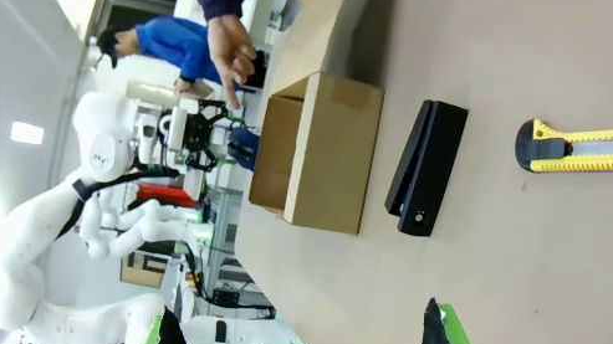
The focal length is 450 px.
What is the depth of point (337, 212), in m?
0.53
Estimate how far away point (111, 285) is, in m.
5.57
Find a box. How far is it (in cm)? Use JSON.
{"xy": [332, 154], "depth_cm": 52.3}
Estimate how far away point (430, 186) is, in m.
0.39
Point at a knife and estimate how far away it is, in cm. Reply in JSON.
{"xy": [601, 144], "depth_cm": 23.2}
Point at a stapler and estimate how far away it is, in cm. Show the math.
Position in the image: (430, 180)
Opposite edges: (403, 233), (445, 103)
Span in pixels = √((445 - 403)² + (233 - 103)²) = 137 px
Physical span ≈ 12.2 cm
Distance from the camera = focal length · physical span / span in pixels = 450 · 12.2 / 137 = 40.1 cm
